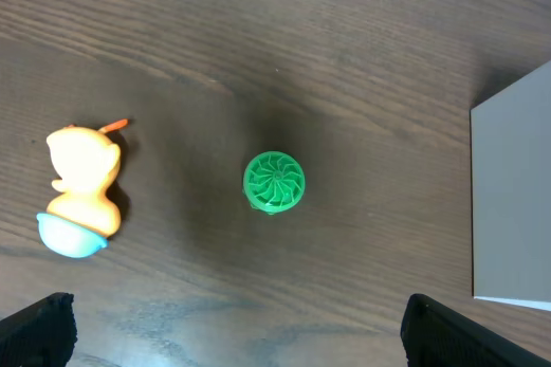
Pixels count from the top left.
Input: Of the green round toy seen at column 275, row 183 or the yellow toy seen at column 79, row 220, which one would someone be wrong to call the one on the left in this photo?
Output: The green round toy
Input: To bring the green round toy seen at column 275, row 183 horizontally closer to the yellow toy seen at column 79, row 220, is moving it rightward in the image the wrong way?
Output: Yes
